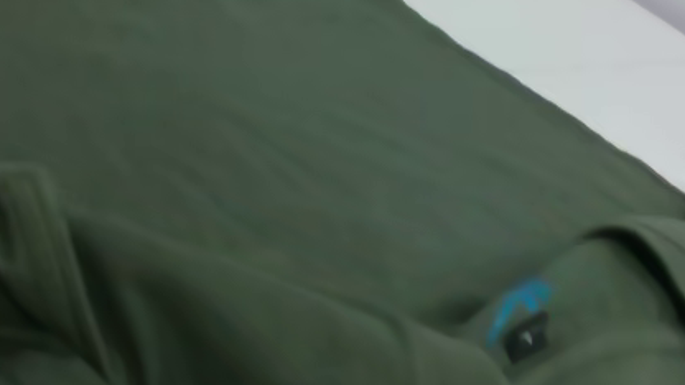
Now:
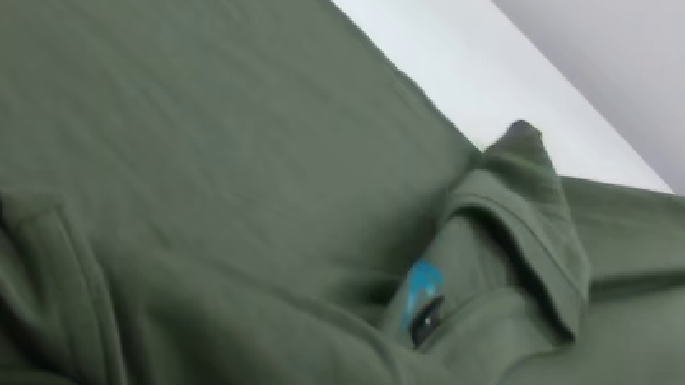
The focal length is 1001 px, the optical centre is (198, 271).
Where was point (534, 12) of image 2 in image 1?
out of view
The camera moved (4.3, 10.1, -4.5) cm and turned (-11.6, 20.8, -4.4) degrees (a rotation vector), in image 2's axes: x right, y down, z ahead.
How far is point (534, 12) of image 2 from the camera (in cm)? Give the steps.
Same point in image 1: out of view, so can't triangulate
Depth ≈ 91.0 cm
